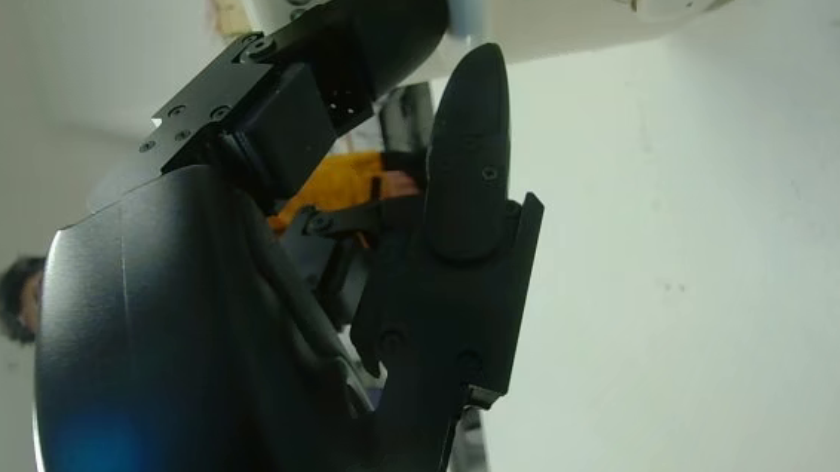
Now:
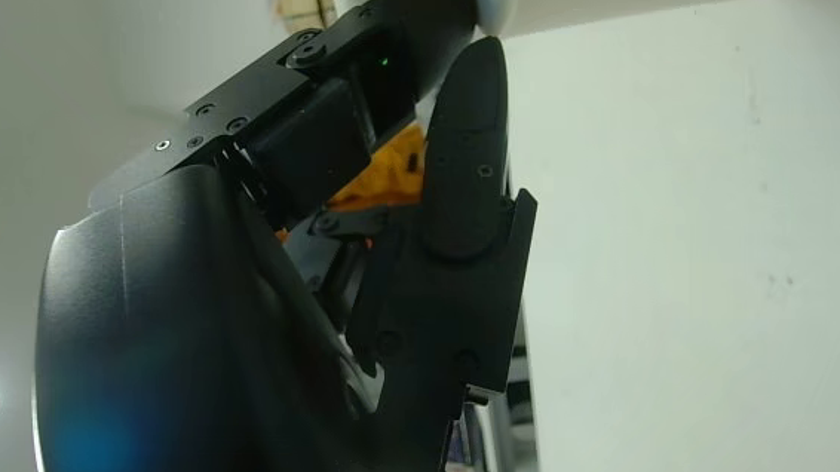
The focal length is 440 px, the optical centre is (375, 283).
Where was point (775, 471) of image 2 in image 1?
[685, 457]
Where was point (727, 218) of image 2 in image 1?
[629, 233]
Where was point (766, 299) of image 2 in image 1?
[664, 303]
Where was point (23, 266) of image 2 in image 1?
out of view
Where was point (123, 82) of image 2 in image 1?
[53, 99]
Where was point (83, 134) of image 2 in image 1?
[9, 154]
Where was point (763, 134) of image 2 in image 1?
[652, 160]
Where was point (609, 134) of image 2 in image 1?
[529, 157]
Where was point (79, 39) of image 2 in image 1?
[3, 55]
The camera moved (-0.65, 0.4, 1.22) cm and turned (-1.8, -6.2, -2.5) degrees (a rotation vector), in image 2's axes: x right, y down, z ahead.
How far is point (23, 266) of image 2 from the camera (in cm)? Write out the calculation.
Same point in image 1: out of view, so can't triangulate
Depth by eye ≈ 251.3 cm
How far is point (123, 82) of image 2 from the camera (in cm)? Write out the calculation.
Same point in image 1: (53, 99)
Lens distortion: small
With the camera's turn undone = (53, 99) rotated by (1.8, 6.2, 2.5) degrees = (125, 84)
Disparity in x = 125 − 123 = 2 px, too small to triangulate
Depth by eye ≈ 305.1 cm
